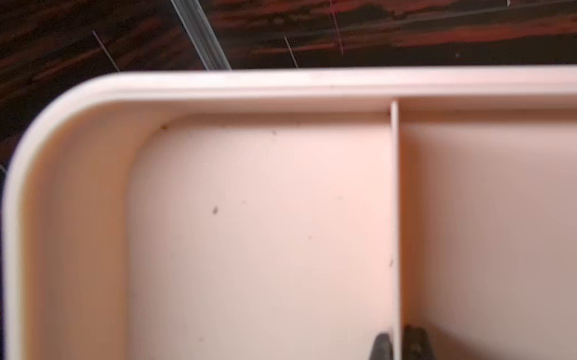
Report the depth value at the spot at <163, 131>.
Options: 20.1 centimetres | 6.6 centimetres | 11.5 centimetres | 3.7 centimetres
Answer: 11.5 centimetres
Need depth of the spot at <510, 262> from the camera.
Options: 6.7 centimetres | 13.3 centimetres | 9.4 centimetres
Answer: 9.4 centimetres
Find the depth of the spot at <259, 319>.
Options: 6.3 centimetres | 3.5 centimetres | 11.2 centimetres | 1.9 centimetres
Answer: 11.2 centimetres
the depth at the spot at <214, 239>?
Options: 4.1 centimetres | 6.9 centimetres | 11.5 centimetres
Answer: 11.5 centimetres
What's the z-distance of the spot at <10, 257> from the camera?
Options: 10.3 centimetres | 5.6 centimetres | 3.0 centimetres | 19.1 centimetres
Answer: 10.3 centimetres
